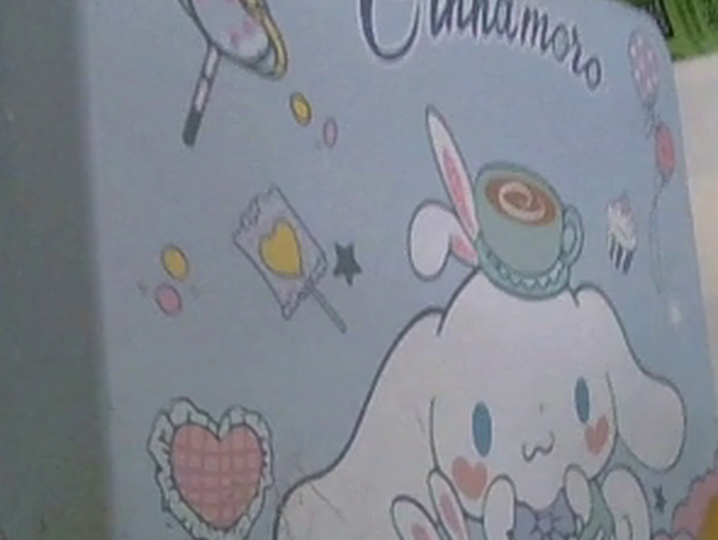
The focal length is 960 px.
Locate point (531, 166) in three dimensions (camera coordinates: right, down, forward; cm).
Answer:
(3.0, -1.8, 17.0)

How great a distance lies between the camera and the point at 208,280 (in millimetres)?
109

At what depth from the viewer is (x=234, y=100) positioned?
0.375 feet

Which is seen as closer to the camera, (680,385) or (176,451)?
(176,451)

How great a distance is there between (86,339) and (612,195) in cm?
12.8

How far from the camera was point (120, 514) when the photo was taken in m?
0.097

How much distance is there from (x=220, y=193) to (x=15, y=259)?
2.4 cm

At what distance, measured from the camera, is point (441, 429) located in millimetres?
142

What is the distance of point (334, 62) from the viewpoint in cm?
13.0

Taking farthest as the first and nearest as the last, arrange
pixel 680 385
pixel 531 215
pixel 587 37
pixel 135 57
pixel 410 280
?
pixel 680 385 → pixel 587 37 → pixel 531 215 → pixel 410 280 → pixel 135 57

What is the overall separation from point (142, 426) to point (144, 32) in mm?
43

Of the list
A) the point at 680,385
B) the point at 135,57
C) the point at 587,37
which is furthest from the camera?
the point at 680,385

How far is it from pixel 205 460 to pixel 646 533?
117 millimetres

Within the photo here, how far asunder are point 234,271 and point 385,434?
0.114 ft

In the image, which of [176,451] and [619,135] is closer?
[176,451]

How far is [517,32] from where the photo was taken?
171 mm

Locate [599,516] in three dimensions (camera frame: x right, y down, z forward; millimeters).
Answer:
(43, 44, 180)

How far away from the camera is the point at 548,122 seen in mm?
177

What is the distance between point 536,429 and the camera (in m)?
0.164

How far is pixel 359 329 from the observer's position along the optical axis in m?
0.129

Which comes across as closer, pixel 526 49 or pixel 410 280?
pixel 410 280

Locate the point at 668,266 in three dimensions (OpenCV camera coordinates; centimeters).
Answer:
(6.8, -0.1, 21.6)
